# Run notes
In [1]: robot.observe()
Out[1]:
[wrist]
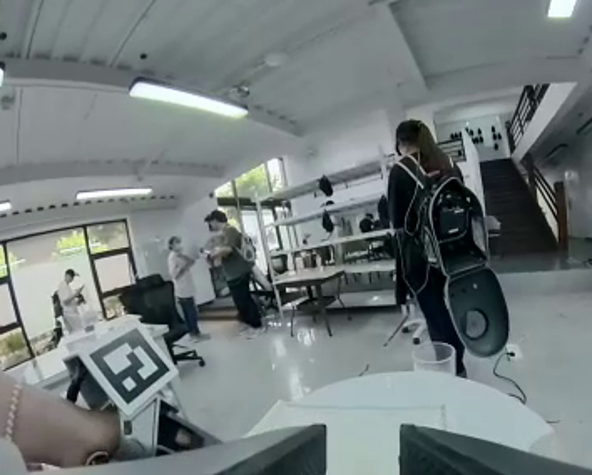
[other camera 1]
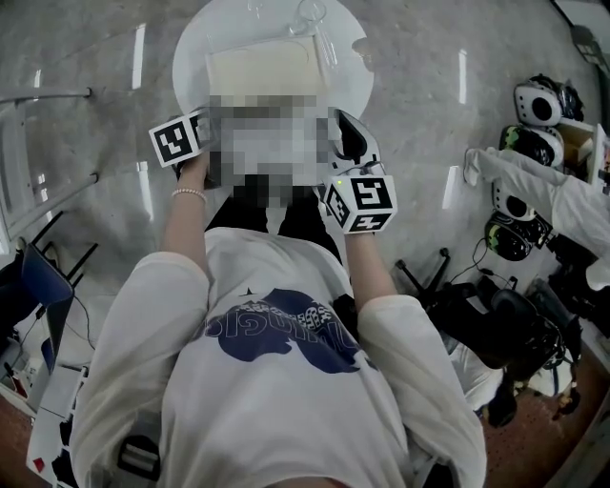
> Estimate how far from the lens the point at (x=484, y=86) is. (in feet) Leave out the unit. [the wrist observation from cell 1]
8.0
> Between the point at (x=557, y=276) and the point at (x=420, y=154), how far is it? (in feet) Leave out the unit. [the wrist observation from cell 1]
8.8
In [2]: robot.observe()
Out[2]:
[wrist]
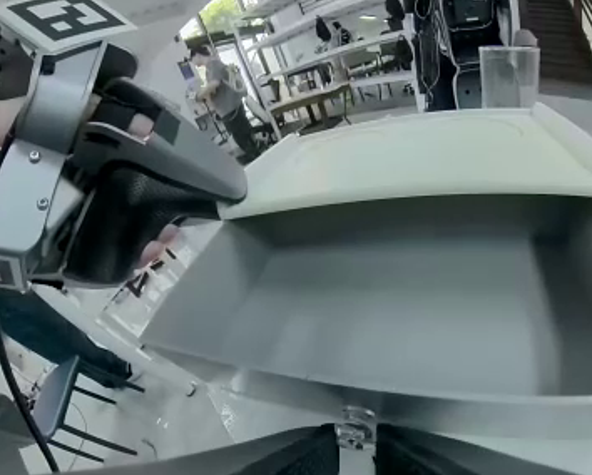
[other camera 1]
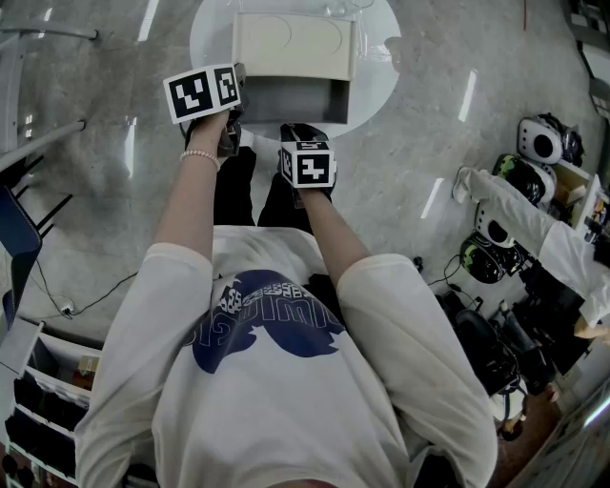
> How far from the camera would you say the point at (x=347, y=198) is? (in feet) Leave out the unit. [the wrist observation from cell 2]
0.5
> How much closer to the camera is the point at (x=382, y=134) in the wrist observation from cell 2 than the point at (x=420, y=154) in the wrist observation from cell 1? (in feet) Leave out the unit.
3.3
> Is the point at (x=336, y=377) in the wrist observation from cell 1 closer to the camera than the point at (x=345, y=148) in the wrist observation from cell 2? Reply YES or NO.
NO
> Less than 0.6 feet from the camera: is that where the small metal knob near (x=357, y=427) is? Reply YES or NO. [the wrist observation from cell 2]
YES
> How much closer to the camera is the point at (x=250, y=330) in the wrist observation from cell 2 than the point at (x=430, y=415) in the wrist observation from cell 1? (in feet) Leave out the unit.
0.2
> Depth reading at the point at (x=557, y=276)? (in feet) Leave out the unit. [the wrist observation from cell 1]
6.5
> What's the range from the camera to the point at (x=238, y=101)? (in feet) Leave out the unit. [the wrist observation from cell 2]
9.4
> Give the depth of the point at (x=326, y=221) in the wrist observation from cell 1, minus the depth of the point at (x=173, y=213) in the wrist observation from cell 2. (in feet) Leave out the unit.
9.8
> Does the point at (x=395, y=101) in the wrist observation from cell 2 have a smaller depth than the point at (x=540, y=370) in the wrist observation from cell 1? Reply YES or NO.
NO
